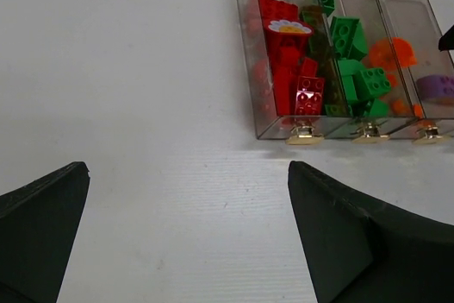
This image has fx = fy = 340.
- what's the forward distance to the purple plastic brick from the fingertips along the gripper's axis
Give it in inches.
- about 9.1 inches
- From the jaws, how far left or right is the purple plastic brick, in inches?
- 12.7 inches to the right
